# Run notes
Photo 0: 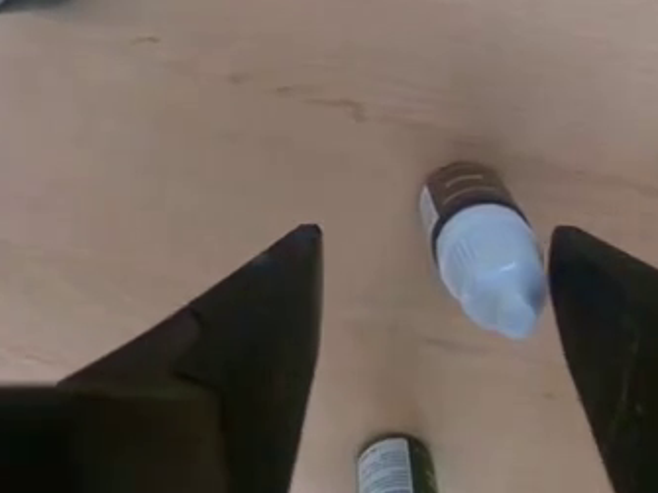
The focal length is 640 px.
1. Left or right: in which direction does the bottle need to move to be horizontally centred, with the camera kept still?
left
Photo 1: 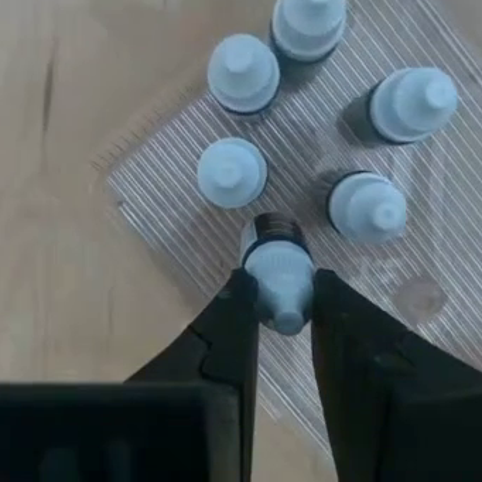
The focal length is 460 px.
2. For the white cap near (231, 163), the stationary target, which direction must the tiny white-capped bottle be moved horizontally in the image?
left
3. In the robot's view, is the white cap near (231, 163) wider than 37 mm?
No.
